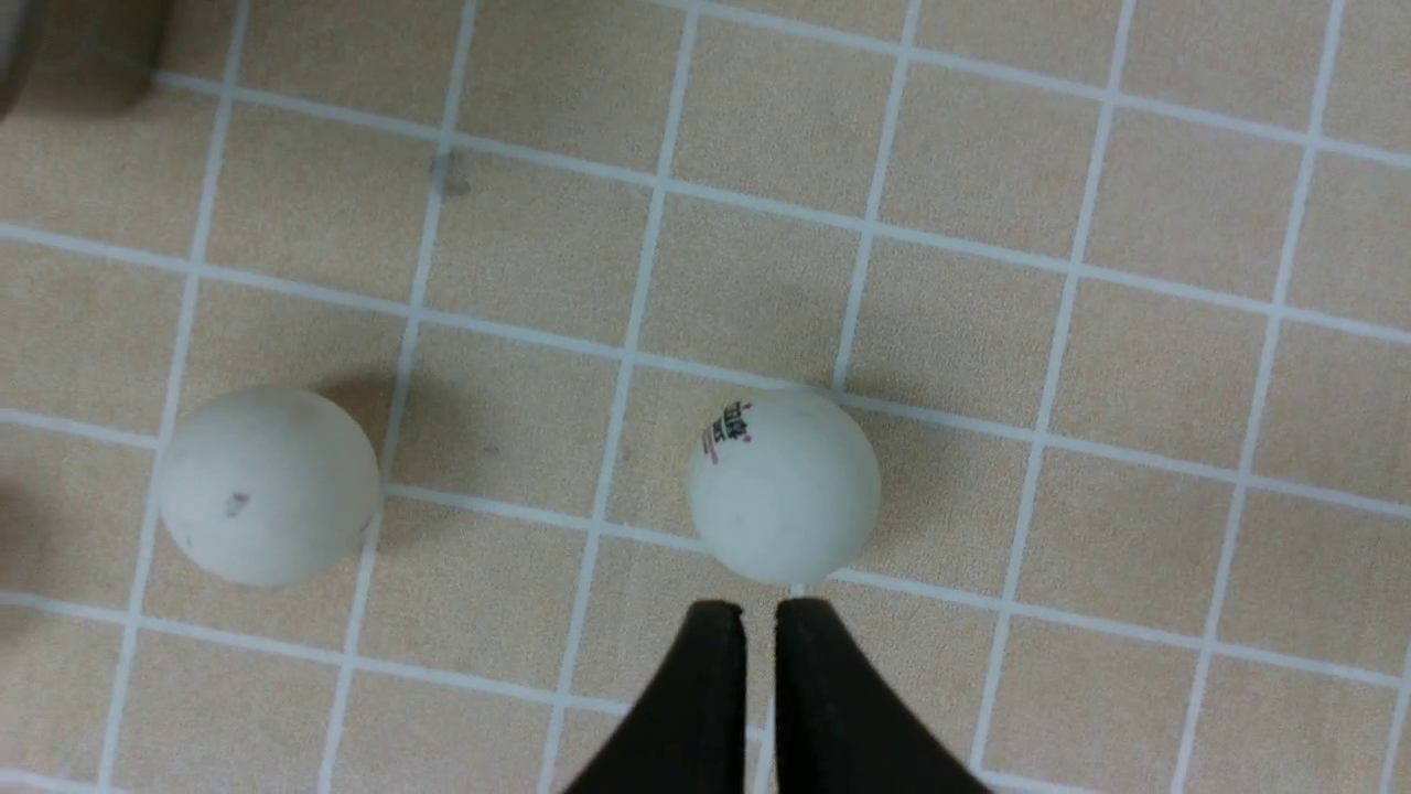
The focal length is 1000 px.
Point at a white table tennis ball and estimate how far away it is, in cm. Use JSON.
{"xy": [271, 486], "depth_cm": 18.4}
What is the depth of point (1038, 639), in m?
0.230
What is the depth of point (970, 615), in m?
0.229
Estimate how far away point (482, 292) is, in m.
0.222
